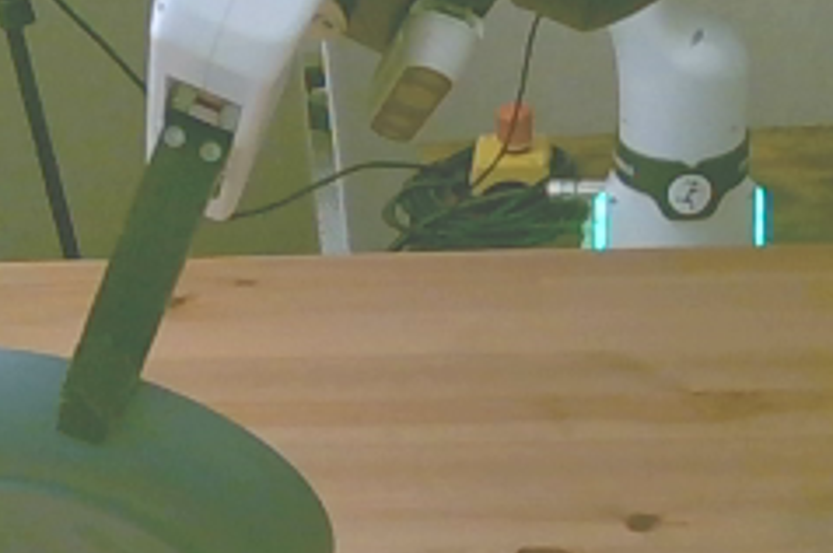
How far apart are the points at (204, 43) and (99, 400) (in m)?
0.124
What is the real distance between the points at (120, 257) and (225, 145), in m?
0.047
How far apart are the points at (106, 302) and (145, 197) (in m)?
0.035
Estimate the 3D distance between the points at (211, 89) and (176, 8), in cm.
6.4
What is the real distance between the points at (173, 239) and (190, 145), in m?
0.030
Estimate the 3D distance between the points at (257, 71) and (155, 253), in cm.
8.3
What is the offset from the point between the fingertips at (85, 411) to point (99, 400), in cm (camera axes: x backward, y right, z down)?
0.6, 0.6, -0.4
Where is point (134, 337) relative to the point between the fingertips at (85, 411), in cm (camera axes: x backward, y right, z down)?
0.5, 1.7, -2.3
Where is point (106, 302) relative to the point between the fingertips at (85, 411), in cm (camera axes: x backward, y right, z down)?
0.7, 0.9, -3.4
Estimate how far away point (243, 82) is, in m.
0.379
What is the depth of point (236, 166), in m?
0.464
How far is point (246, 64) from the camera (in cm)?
36.5
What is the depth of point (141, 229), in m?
0.424
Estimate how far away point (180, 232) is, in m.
0.426
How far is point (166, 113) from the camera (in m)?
0.422
